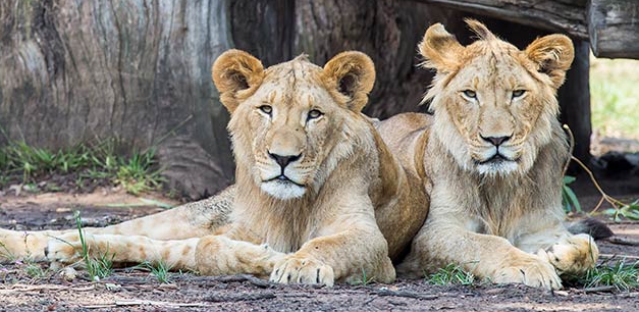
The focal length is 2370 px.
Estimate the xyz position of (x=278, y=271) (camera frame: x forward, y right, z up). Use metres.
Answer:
(8.95, -0.15, -0.44)

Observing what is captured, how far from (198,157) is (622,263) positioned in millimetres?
5012

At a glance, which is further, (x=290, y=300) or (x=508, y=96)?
(x=508, y=96)

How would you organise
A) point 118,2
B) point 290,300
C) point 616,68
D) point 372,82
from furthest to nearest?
1. point 616,68
2. point 118,2
3. point 372,82
4. point 290,300

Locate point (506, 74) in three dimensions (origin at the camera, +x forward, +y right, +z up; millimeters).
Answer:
(10177, 799, 347)

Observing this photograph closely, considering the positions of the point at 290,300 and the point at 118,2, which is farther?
the point at 118,2

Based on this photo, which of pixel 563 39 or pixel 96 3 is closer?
pixel 563 39

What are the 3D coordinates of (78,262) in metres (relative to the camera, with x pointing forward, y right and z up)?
(9.79, -0.99, -0.44)

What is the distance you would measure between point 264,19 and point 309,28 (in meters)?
2.49

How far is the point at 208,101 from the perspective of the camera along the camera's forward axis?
14191mm

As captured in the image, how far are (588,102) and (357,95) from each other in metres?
7.17

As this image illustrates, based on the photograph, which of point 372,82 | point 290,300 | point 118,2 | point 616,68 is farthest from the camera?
point 616,68

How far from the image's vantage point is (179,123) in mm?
14393

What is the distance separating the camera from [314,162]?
9539mm

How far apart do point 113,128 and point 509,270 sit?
5.61 m

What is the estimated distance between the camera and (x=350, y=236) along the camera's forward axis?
9447 millimetres

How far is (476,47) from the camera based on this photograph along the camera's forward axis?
10.6m

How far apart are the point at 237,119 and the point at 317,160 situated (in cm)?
58

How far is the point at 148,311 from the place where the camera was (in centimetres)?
790

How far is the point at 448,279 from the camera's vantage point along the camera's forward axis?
9669 millimetres

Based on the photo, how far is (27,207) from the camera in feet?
44.5

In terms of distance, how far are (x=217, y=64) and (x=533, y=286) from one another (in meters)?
1.81

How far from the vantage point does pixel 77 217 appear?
981 cm
